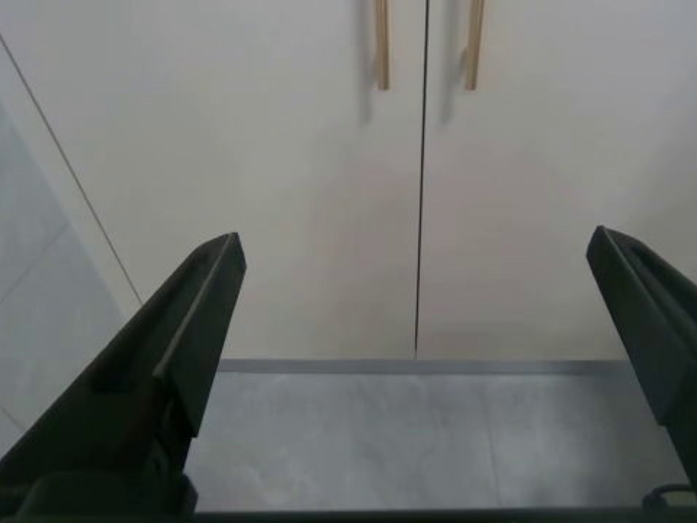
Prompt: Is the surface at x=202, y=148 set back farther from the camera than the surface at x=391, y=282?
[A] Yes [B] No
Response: [B] No

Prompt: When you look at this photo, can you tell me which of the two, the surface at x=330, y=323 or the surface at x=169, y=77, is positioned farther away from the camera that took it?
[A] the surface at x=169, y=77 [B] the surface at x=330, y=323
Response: [B] the surface at x=330, y=323

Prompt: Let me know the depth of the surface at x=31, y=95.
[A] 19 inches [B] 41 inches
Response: [A] 19 inches

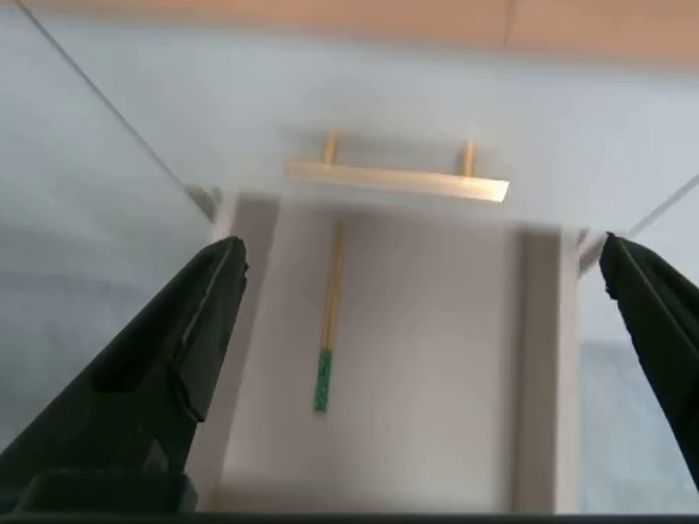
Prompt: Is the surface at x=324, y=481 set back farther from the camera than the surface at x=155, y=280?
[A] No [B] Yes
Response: [A] No

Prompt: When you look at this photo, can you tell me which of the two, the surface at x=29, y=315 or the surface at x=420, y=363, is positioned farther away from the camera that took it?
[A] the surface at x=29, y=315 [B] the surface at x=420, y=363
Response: [A] the surface at x=29, y=315

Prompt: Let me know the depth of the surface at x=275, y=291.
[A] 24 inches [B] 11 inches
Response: [A] 24 inches

